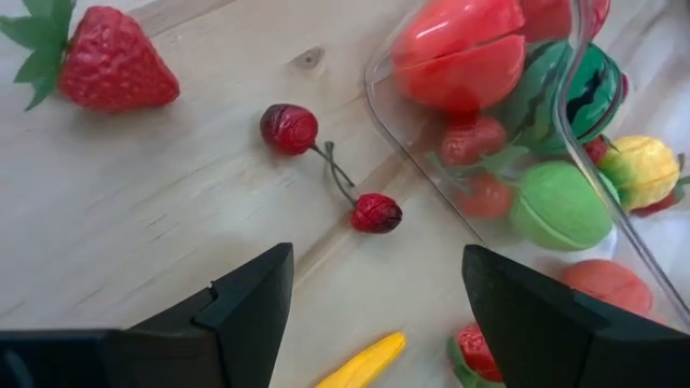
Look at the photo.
Cam-frame fingertip up/down to face the strawberry seen at column 108, row 59: up
lateral move to align with the strawberry seen at column 108, row 59 (centimeters): left: 8.1
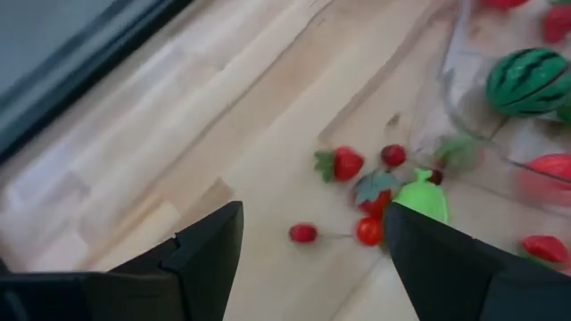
lateral move to align with the lime green fruit seen at column 424, row 200 (centimeters): right: 10.2
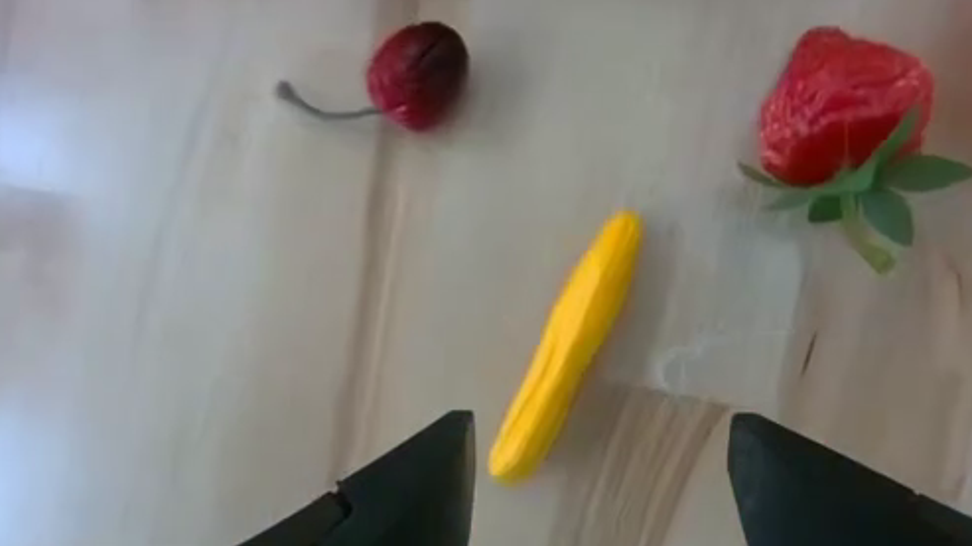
lateral move to align with the cherry seen at column 418, row 69 (centimeters): left: 3.8
